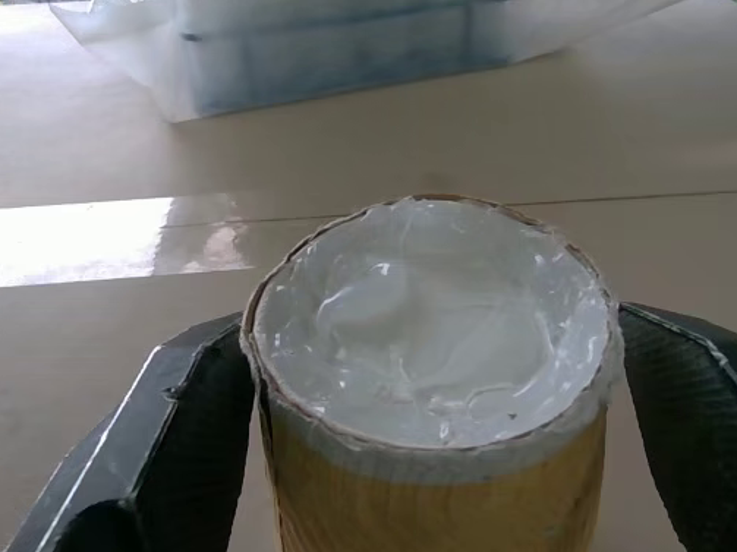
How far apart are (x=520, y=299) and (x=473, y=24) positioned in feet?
1.089

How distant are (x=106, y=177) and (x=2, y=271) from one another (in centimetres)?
7.4

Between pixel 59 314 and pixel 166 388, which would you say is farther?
pixel 59 314

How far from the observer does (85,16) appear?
1.014ft

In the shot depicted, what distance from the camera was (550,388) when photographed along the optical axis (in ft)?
0.241

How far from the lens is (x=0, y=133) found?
0.332 metres

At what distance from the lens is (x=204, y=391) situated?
77mm

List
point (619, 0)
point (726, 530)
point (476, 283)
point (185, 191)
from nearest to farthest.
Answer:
point (726, 530) < point (476, 283) < point (185, 191) < point (619, 0)

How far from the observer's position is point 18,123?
1.115 ft

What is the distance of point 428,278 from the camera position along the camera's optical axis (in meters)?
0.091

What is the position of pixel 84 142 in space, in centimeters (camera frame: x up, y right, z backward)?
(7.2, -15.4, -31.5)

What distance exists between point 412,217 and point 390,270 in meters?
0.012

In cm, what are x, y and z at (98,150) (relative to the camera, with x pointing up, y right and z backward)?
(6.7, -14.3, -30.7)

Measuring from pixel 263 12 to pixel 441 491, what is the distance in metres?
0.314

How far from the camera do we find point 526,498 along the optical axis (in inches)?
2.84

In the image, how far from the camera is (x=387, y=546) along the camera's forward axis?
0.248 ft

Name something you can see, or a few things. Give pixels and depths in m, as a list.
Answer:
- yellow-orange tapered paper cup (435, 396): 0.075 m

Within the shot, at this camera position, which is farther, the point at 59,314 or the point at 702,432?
the point at 59,314
